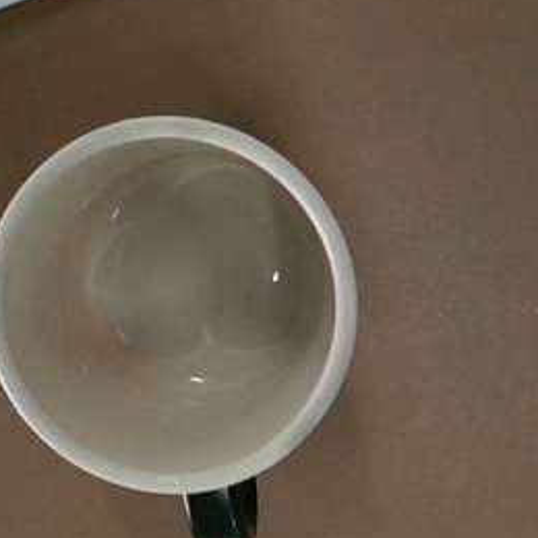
The mug at (170, 280) is approximately 9.5 cm in width.
